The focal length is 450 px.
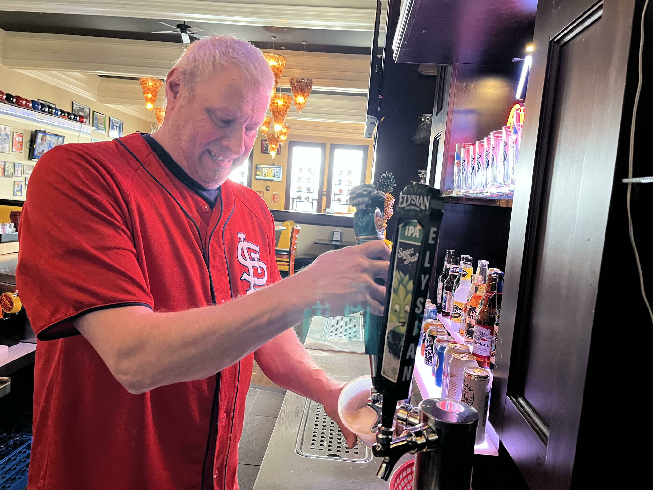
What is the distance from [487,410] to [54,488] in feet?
3.40

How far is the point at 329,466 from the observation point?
4.27ft

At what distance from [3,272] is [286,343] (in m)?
2.00

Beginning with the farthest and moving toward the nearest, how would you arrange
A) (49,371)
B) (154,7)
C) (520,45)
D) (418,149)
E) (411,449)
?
(154,7) → (418,149) → (520,45) → (49,371) → (411,449)

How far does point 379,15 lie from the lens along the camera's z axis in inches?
92.5

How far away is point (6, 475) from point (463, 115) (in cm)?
256

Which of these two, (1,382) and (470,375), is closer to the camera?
(470,375)

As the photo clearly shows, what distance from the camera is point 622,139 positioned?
530mm

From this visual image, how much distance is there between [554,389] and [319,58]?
24.3 ft

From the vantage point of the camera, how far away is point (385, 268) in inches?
22.4

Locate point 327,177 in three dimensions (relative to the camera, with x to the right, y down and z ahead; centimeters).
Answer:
(3, -186, 1233)

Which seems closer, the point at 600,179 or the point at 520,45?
the point at 600,179

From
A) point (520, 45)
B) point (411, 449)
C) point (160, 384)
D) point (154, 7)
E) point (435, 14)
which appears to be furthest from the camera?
point (154, 7)

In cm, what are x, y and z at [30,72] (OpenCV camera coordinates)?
(-507, -295, 766)

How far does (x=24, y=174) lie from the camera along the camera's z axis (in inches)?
310

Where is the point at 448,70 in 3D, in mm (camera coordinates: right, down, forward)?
(553, -791, 2027)

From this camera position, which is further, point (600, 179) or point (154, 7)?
point (154, 7)

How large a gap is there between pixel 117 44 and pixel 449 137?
7.11m

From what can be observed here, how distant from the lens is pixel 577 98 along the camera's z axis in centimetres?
69

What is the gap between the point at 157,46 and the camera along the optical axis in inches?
281

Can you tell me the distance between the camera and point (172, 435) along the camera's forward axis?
1051 millimetres

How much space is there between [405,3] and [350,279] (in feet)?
3.86

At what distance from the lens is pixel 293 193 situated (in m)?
12.5
